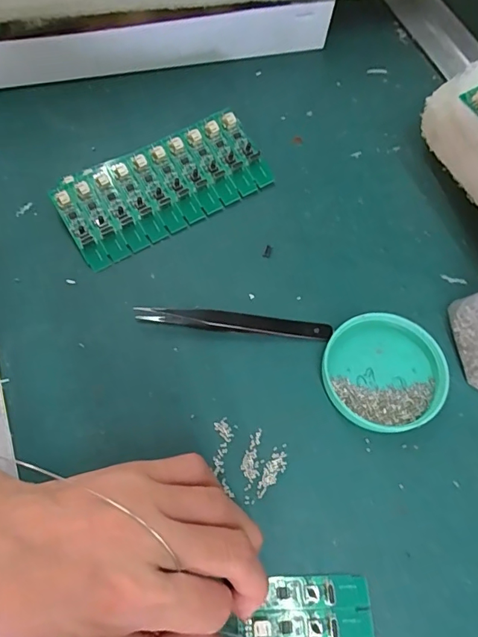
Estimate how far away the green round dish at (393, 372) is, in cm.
26.0
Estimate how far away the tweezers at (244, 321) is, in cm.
27.5
